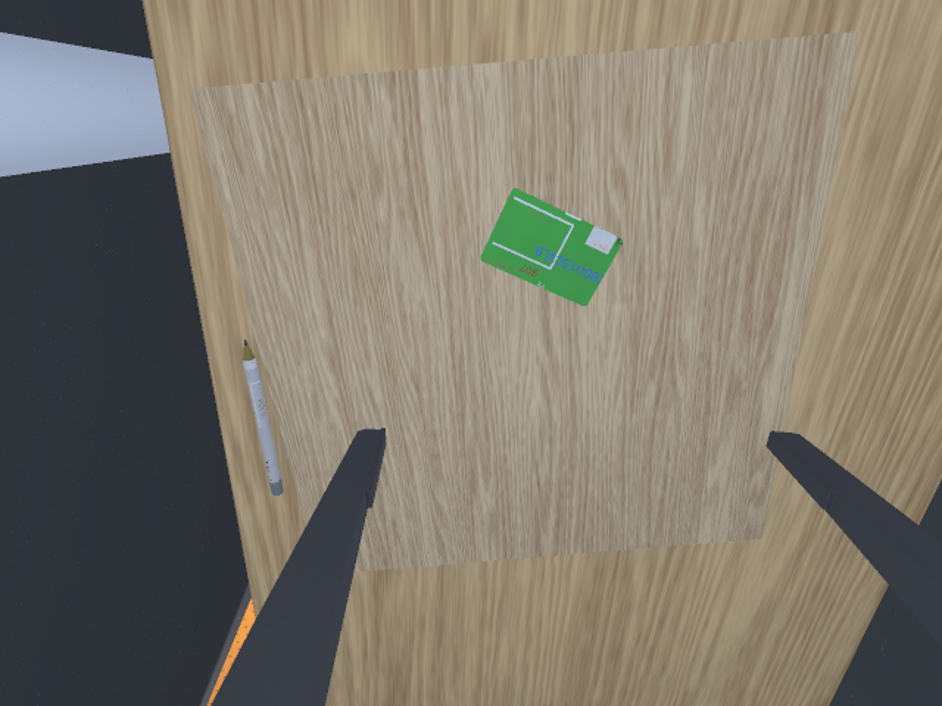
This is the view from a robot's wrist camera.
(1) How far forward must the end effector still travel before its fingertips come level with point column 521, row 425?
1) 0.13 meters
2) 0.24 meters
Solution: 2
(2) Given the gripper's current pointing direction, how far ahead of the fingertips is the card seen at column 549, row 247?
1) 0.24 meters
2) 0.71 meters
3) 0.35 meters
4) 0.49 meters
Solution: 1
(3) Should the TCP slide left or right to align with the pen seen at column 262, row 419?
1) left
2) right
Solution: 1
(4) Which side of the fingers is point column 604, row 146 on, and how far over?
1) left 0.06 meters
2) right 0.06 meters
Solution: 2
(5) distance from fingertips to point column 742, row 252?
1) 0.57 meters
2) 0.30 meters
Solution: 2
(6) What's the camera's distance to point column 604, row 146?
1) 0.34 meters
2) 0.24 meters
Solution: 1
